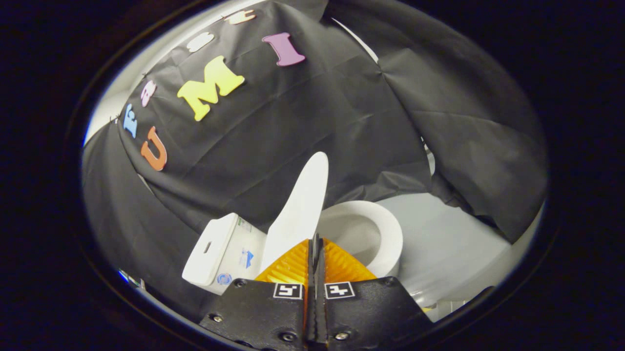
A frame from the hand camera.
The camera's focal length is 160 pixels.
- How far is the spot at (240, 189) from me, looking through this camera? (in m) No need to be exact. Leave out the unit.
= 1.03
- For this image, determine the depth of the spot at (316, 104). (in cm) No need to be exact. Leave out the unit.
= 81
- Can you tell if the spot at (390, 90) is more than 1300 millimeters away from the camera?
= no
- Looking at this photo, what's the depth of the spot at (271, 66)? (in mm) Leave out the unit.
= 623
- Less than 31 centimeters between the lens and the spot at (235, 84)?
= no
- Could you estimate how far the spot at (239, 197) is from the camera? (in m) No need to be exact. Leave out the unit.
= 1.06
